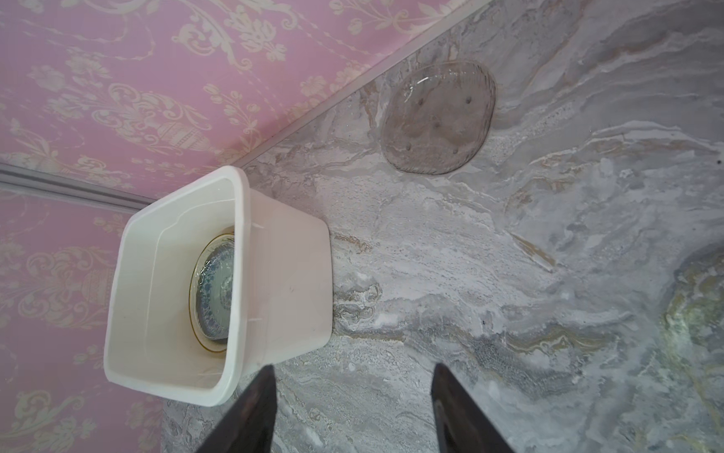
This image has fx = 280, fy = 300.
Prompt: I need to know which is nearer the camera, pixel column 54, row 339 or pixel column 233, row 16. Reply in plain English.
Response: Pretty sure it's pixel column 233, row 16.

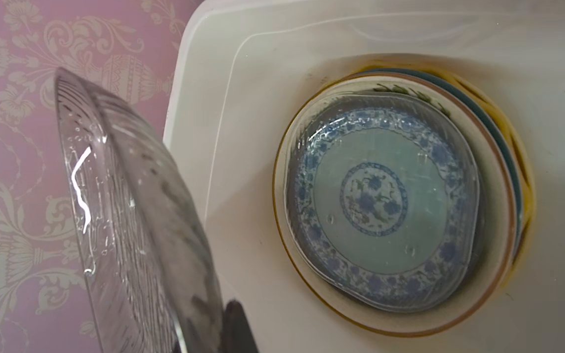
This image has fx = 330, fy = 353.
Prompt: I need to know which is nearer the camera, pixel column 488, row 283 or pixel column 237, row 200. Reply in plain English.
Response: Pretty sure it's pixel column 488, row 283.

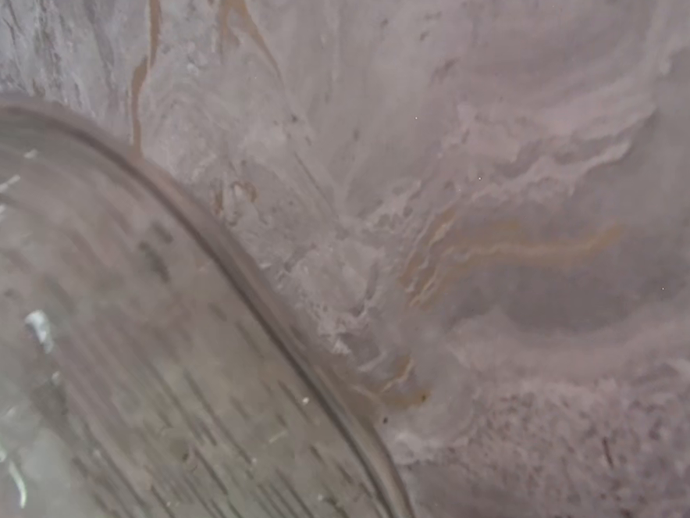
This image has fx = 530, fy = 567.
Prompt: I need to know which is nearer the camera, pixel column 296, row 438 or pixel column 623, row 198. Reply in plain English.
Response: Pretty sure it's pixel column 623, row 198.

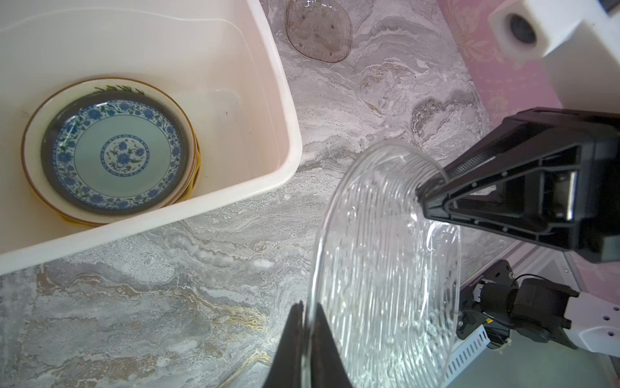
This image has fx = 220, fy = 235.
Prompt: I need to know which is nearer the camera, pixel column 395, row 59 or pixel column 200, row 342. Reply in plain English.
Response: Pretty sure it's pixel column 200, row 342.

